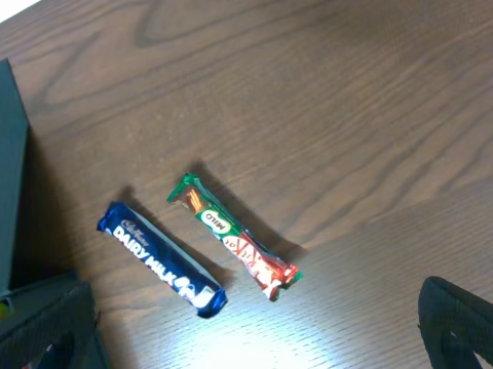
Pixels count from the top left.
Relative to my fingertips, how far to the side is the green-wrapped chocolate bar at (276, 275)? [cm] A rough figure will do. Answer: 2 cm right or so.
how far do I still have to push forward to be even with the green-wrapped chocolate bar
[cm] A rough figure will do. Answer: About 16 cm, forward only.
